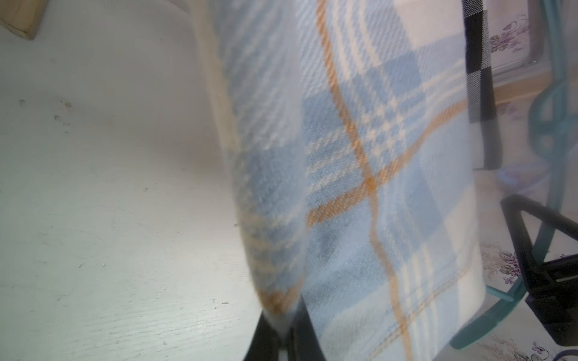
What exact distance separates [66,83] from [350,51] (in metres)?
0.258

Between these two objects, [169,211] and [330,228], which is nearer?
[330,228]

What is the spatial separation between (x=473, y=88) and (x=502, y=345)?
0.663 m

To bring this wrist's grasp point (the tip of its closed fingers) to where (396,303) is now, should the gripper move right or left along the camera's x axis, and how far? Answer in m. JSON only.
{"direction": "right", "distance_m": 0.071}

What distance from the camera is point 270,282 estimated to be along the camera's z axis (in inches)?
3.04

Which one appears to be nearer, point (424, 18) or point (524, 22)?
point (424, 18)

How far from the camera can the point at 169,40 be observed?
10.01 inches

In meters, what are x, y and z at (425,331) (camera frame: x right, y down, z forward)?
(0.101, 0.104, 0.146)

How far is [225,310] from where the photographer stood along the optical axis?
0.271 metres

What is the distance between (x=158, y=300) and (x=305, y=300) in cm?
20.7

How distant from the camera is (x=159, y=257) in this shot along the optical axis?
22.6cm

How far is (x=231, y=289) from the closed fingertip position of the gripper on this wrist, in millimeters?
218

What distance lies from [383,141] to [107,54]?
0.918 ft

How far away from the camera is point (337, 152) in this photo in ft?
0.296

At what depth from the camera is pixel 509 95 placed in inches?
13.93

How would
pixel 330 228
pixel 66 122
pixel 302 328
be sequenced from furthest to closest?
pixel 66 122, pixel 330 228, pixel 302 328

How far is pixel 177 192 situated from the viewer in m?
0.243

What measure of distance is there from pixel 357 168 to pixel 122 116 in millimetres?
246

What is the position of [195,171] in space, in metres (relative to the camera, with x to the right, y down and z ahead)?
(-0.115, -0.008, 0.259)

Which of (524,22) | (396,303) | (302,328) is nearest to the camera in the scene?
(302,328)

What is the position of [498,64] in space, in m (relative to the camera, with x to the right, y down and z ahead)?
(0.653, -0.325, 0.619)

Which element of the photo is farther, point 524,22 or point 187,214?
point 524,22

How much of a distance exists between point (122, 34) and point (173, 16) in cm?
6.9

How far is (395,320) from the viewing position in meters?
0.132

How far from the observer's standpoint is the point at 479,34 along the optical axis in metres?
0.284

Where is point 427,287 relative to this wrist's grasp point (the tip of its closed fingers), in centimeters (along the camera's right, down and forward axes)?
(10.2, 2.3, 5.0)

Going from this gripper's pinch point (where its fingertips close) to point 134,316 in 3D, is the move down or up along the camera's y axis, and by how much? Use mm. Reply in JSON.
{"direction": "down", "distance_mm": 83}
